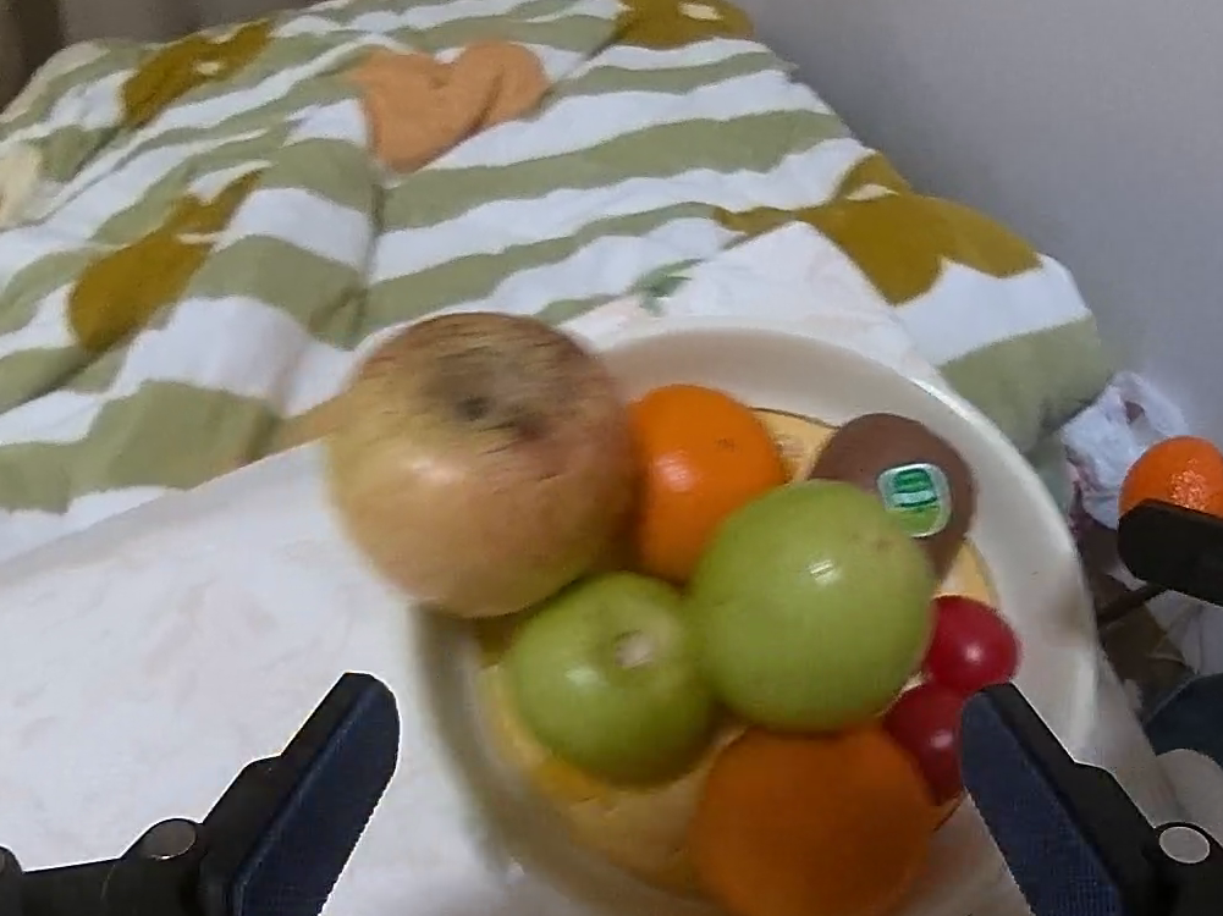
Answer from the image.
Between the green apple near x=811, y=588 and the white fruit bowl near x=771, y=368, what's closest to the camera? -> The green apple
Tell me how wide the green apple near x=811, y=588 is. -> 5 cm
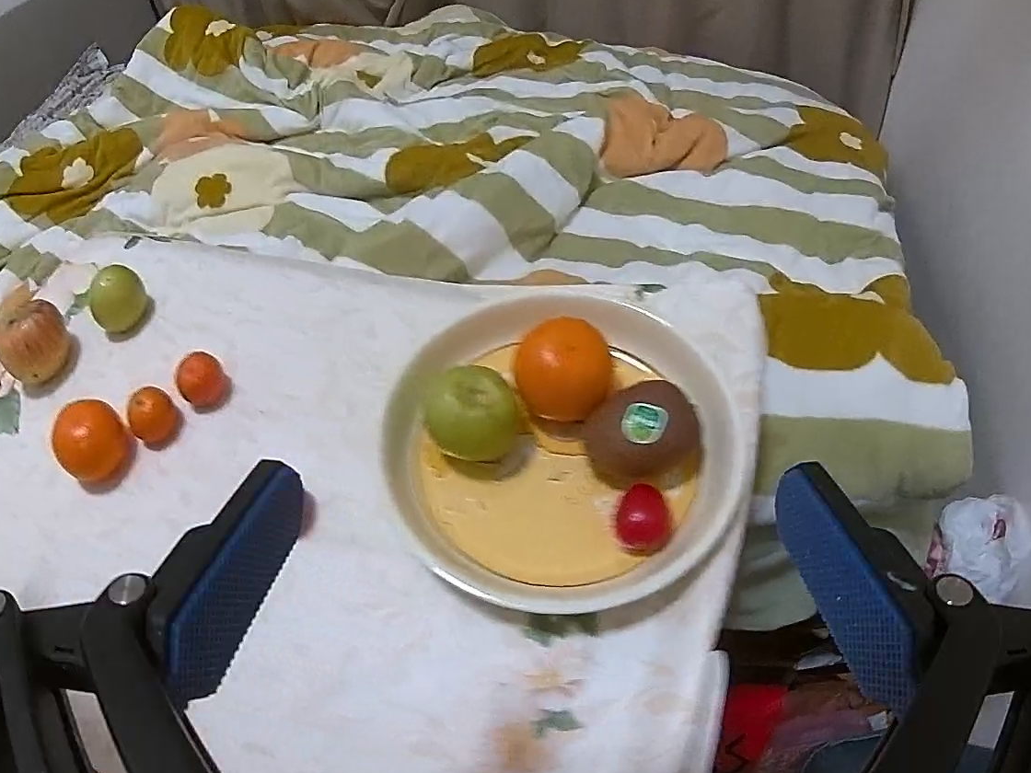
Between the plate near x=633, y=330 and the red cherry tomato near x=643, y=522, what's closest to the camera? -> The red cherry tomato
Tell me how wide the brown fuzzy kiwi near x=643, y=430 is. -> 6 cm
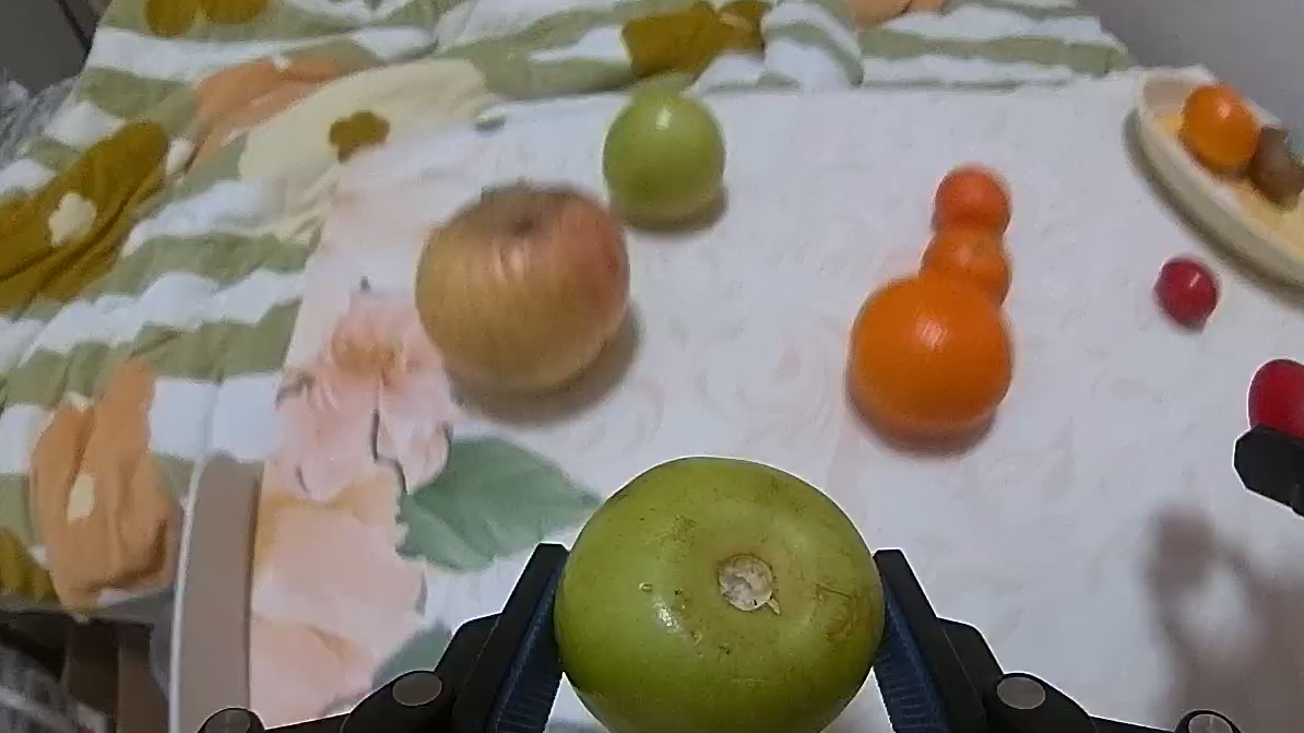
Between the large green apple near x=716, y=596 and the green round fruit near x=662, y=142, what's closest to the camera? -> The large green apple
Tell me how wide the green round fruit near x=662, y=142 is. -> 5 cm
